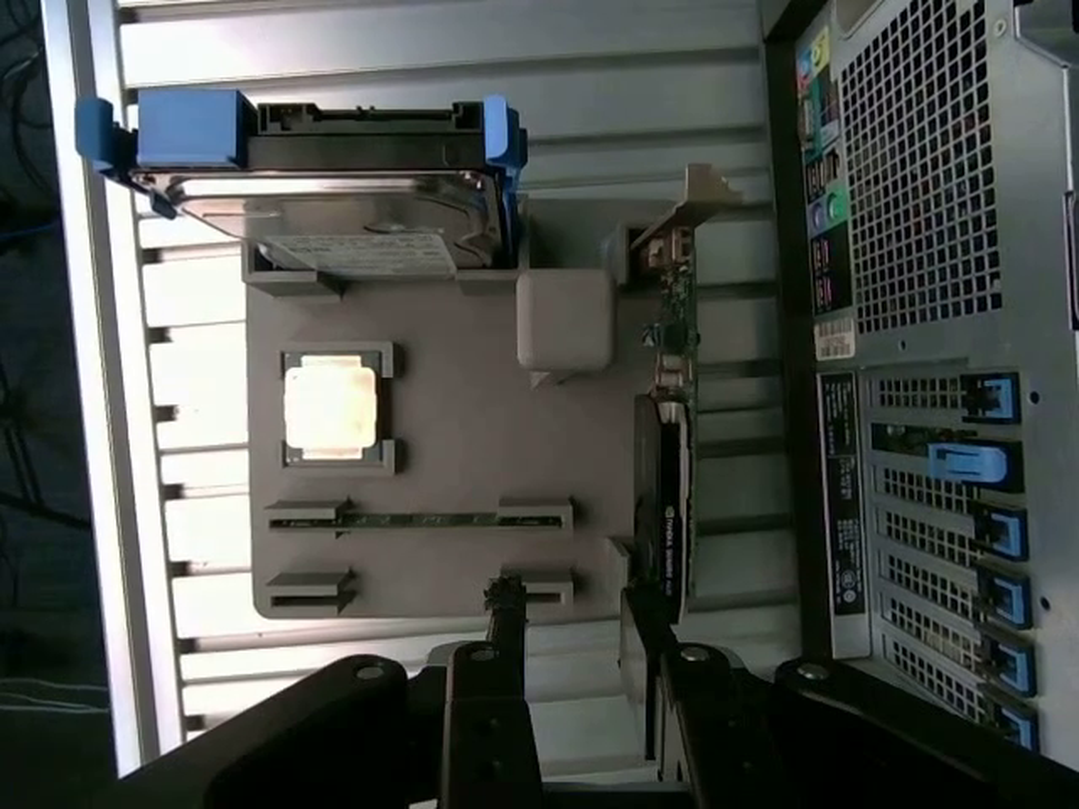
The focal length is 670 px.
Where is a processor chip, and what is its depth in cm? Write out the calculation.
Pixel: (331, 395)
Edges: (330, 356), (330, 459)
Apparent size = 459 - 356 = 103 px
True size ≈ 4.9 cm
Depth = focal length · true size / apparent size = 670 · 4.9 / 103 = 31.9 cm
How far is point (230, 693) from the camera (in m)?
0.340
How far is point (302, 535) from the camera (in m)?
0.329
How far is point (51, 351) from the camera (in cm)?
113.3
